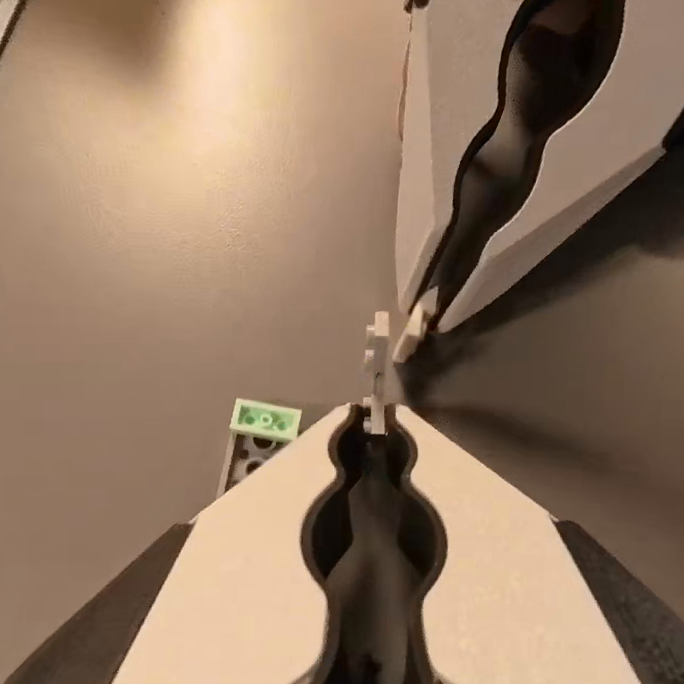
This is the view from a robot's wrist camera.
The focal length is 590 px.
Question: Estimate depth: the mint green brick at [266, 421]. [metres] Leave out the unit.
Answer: 0.145

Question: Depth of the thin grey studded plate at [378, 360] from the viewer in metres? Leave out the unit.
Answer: 0.140

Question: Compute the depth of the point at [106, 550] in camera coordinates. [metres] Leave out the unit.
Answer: 0.133

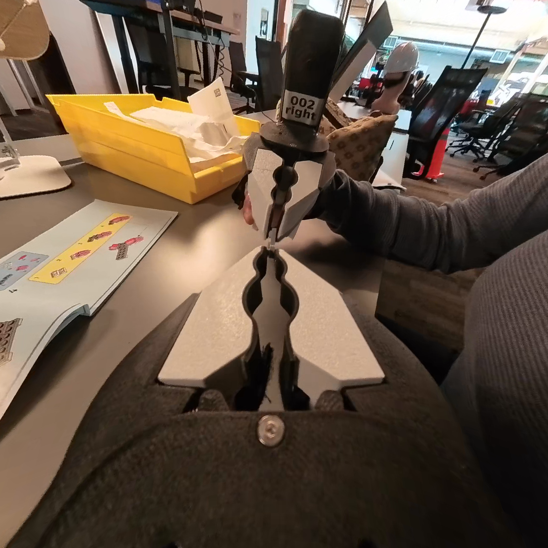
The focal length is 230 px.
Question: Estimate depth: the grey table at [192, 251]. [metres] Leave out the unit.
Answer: 0.292

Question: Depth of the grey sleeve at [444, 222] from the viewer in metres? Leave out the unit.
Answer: 0.318

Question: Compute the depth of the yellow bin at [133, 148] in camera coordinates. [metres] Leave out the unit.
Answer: 0.354

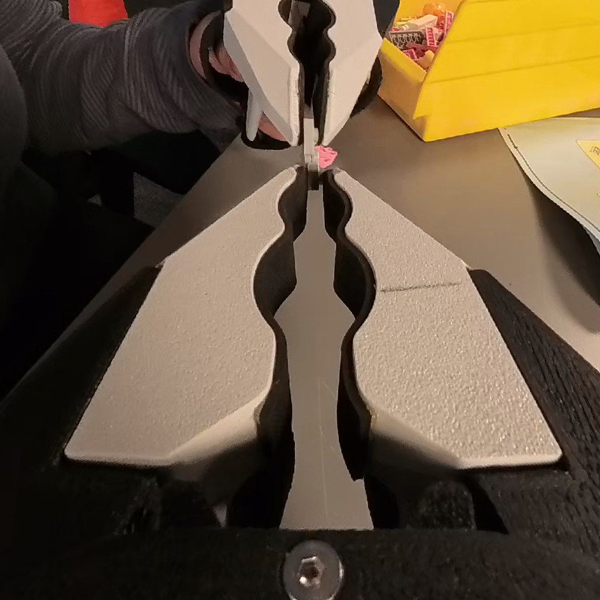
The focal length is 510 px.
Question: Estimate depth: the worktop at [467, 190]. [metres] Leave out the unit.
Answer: 0.311

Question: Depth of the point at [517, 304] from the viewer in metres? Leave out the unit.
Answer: 0.088

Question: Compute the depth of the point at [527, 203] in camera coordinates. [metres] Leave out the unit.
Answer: 0.305

